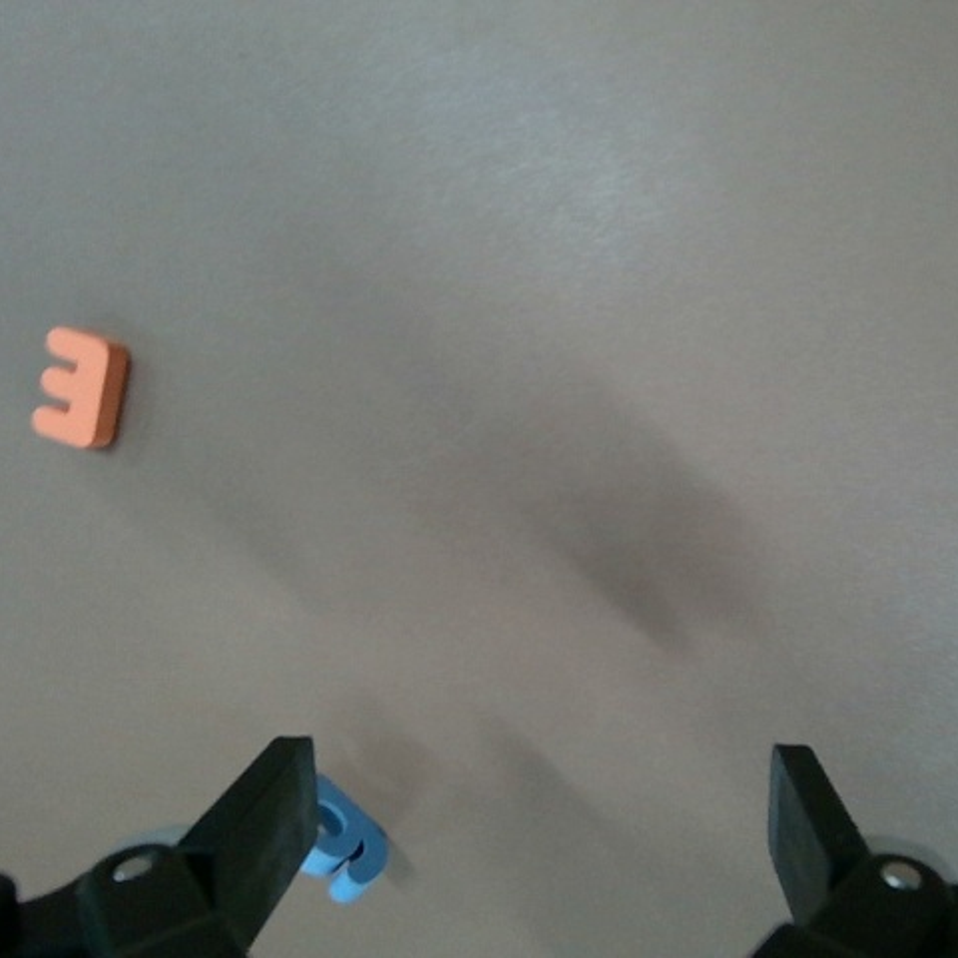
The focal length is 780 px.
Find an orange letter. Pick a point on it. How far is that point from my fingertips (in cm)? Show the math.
Where the fingertips would meet: pixel (544, 780), depth ≈ 16.4 cm
Orange letter: pixel (92, 388), depth ≈ 21.8 cm
Forward = object depth - fingertip depth = 21.8 - 16.4 = 5.4 cm
Right of the fingertips ≈ -13.2 cm
Down from the fingertips ≈ -9.0 cm
Total distance = sqrt(forward^2 + right^2 + down^2) = sqrt(5.4^2 + (-13.2)^2 + (-9.0)^2) = 16.9 cm
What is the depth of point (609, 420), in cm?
20.4
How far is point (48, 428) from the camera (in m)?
0.22
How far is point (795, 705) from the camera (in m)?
0.20
